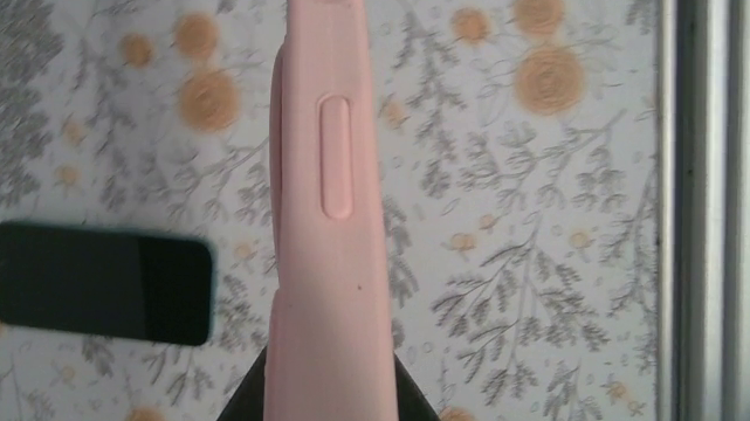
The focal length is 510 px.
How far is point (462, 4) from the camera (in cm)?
29.4
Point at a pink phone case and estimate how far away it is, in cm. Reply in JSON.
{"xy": [331, 409], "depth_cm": 5.6}
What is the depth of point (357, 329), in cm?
6.0
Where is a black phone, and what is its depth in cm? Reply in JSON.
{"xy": [103, 282], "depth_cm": 32.2}
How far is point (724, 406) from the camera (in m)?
0.30
